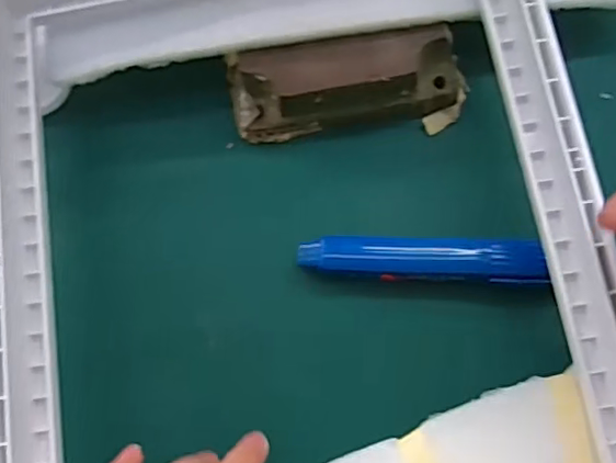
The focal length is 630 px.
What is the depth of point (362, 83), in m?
0.328
